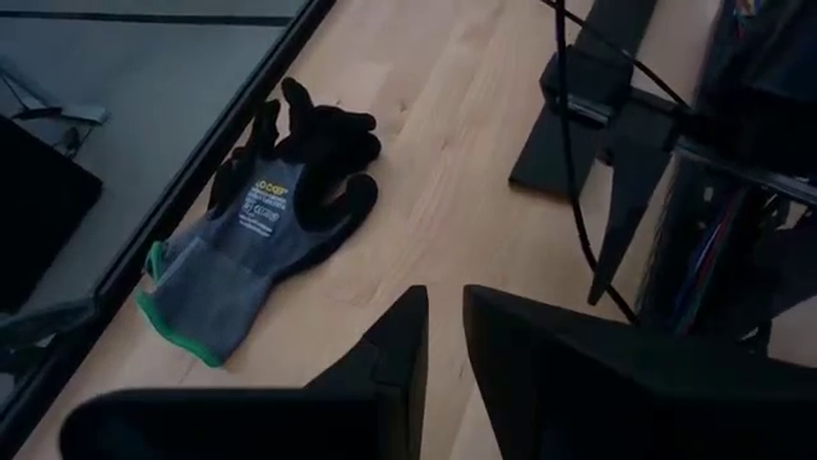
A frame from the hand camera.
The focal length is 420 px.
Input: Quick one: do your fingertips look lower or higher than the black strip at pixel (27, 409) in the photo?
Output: higher
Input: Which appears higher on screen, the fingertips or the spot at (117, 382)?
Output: the fingertips
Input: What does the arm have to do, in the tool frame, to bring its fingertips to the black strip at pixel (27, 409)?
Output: left by 29.5 centimeters, then down by 17.0 centimeters, then forward by 14.3 centimeters
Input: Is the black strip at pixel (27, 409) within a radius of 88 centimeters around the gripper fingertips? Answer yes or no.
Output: yes
